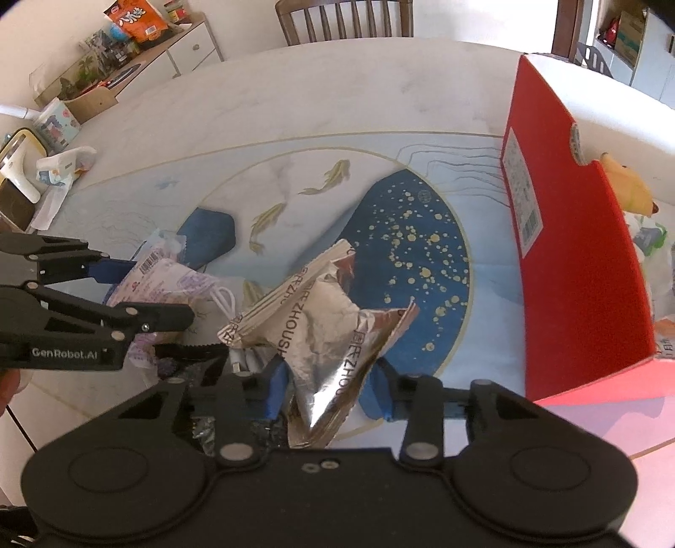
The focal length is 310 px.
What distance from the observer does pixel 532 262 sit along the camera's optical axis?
0.170 metres

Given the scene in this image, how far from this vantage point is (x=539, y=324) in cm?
15.2

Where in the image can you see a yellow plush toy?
(629, 186)

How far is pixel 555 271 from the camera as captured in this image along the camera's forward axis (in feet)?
0.447

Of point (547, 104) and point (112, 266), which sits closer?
point (547, 104)

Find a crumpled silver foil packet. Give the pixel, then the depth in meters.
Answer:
(325,333), 0.141 meters

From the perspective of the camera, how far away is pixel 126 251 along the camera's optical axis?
0.888ft

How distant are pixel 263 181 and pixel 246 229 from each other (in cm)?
5.5

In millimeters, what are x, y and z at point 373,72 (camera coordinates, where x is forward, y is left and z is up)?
(339, -56, 282)

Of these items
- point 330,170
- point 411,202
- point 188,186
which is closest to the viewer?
point 411,202

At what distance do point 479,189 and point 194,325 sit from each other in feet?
0.808

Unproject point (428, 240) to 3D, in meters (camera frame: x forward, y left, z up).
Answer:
(0.214, -0.069, 0.034)

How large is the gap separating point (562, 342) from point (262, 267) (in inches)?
7.85

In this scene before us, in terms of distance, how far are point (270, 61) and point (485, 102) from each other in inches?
13.58

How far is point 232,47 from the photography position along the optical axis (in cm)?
92.9

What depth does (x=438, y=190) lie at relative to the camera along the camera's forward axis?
0.765 ft

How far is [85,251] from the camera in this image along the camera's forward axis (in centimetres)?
17.4

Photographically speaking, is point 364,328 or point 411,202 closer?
point 364,328

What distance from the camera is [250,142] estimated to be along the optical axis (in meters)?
0.305
